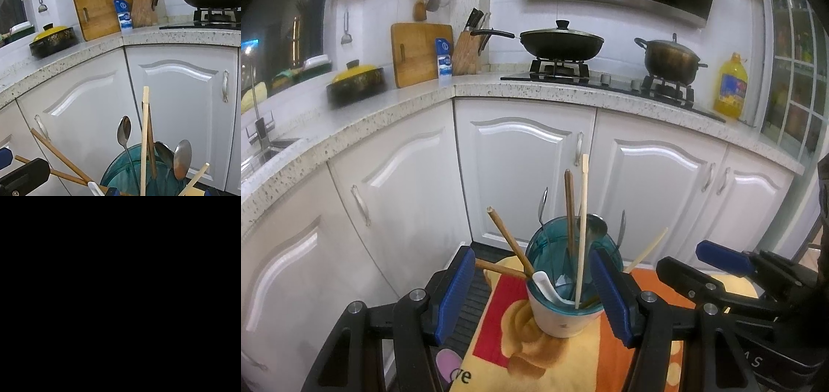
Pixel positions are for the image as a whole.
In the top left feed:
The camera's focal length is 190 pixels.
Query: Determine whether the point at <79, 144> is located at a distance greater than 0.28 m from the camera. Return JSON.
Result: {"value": true}
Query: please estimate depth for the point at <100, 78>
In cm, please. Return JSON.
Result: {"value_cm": 72.4}
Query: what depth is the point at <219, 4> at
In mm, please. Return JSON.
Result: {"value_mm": 638}
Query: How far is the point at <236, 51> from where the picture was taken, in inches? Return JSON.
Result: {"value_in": 18.6}
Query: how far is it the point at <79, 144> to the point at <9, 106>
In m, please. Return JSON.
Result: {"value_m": 0.307}
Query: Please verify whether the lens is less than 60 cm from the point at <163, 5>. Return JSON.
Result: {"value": false}
